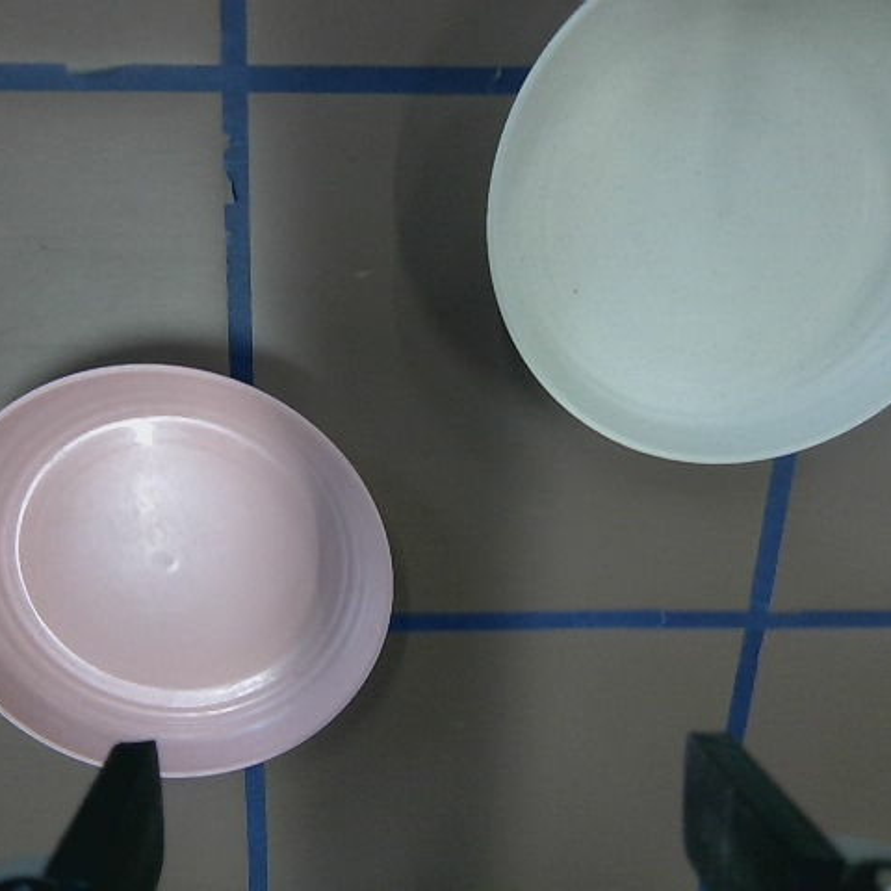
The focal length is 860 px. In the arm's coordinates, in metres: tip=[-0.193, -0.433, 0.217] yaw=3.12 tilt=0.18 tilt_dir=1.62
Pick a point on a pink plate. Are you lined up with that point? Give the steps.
Pink plate: at (156, 555)
Going straight down, the gripper lands at: (373, 430)
Error right in the picture ≈ -0.101 m
Error up in the picture ≈ -0.058 m
Picture right, in the arm's axes = (cos(yaw), sin(yaw)) = (cos(3.12), sin(3.12)) = (-1.000, 0.022)
Picture up, in the arm's axes = (-sin(yaw), cos(yaw)) = (-0.022, -1.000)
Move = error right × picture right + error up × picture up = -0.101 × (-1.000, 0.022) + (-0.058) × (-0.022, -1.000) = (0.102, 0.056) m
New position = tip + move = (-0.193, -0.433) + (0.102, 0.056) = (-0.091, -0.377) m
Distance to move = √(0.102² + 0.056²) = 0.116 m
Lined up (within 0.02 m)? 0.116 ≥ 0.02, so no
